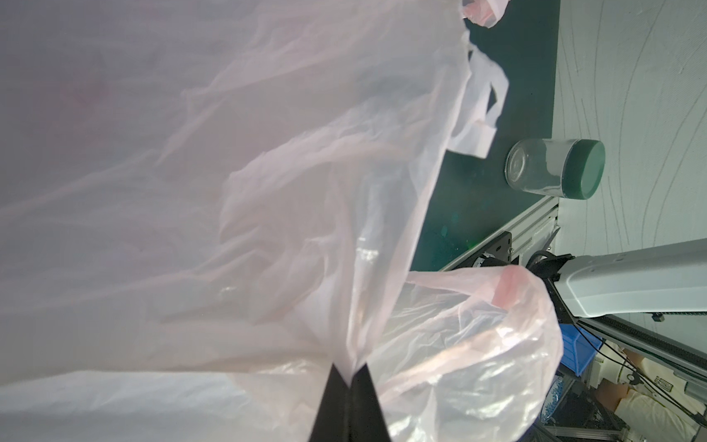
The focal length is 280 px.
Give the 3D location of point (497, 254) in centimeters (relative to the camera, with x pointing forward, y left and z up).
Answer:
(51.2, -26.2, -5.7)

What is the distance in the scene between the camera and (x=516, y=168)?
1.535ft

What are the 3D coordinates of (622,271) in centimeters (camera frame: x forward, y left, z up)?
(30.5, -28.8, -5.0)

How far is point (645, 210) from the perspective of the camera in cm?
52.1

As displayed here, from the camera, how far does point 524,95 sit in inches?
18.42

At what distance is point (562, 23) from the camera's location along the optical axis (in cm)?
50.2

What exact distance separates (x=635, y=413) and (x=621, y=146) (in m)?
1.266

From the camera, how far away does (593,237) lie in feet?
1.977

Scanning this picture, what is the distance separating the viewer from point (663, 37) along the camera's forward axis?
1.409ft

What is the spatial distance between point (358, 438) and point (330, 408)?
0.034 feet

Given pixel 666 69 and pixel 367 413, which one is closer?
pixel 367 413

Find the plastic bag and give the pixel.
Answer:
(211, 181)

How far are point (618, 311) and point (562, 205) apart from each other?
14.67 inches

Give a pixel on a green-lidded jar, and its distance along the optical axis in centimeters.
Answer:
(549, 166), 42.0 centimeters

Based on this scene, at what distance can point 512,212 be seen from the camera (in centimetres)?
52.9

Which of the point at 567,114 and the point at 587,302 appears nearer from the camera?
the point at 587,302

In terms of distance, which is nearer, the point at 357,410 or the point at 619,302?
the point at 357,410

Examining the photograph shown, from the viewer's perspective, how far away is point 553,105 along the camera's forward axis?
534mm

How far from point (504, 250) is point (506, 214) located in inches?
2.49

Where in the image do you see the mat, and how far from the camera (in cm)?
[526,83], 46.4 cm
